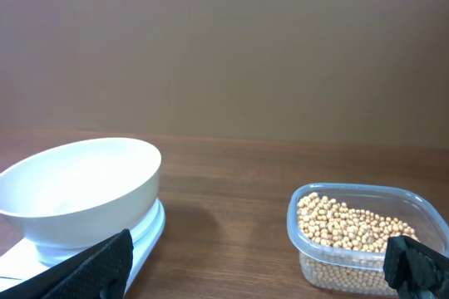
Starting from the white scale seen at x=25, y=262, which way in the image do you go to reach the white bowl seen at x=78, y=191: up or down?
up

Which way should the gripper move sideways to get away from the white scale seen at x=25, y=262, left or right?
right

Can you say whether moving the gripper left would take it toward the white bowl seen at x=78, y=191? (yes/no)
Yes.

